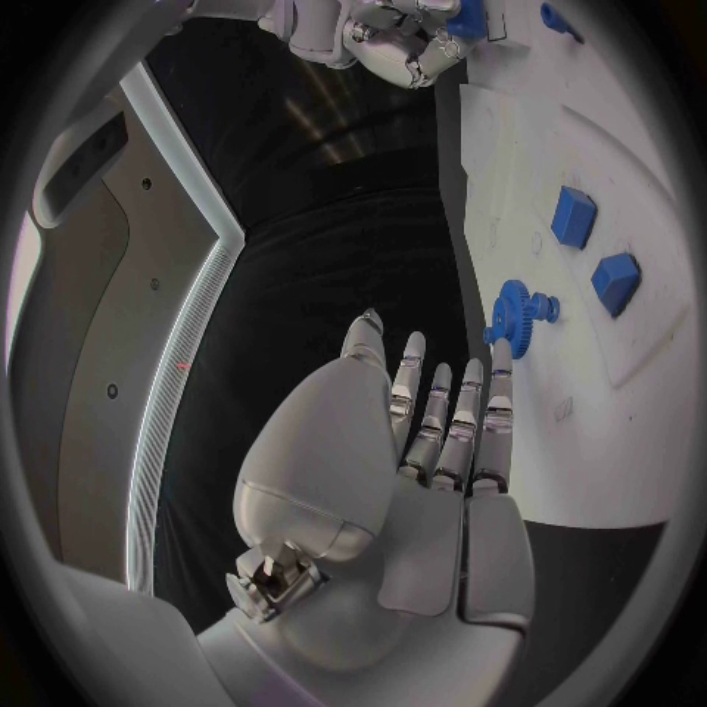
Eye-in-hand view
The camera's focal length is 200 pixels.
How far from the camera would you say the spot at pixel <451, 209> is, in cm?
roughly 37.2 centimeters
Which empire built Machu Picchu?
The Inca Empire
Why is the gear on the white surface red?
The gear on the white surface is blue, not red.
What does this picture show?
A metallic robot hand reaches out beside a white surface holding several blue parts, with another robot hand visible at the top.
what is distance of the blue gear located at <517, 312> to the camera
Answer in cm.
roughly 11.0 centimeters
